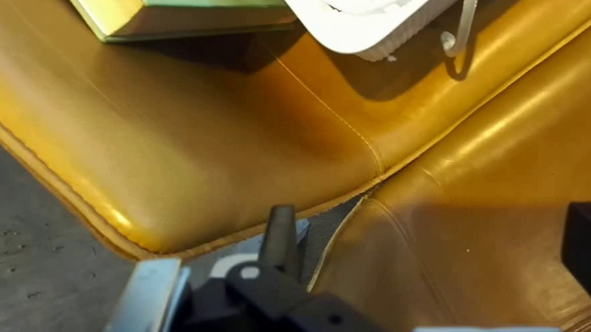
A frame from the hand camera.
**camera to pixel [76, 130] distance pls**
0.210 meters

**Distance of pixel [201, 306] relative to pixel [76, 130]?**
0.129 meters

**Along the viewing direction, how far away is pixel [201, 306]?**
0.110 meters

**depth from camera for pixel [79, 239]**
0.454 meters

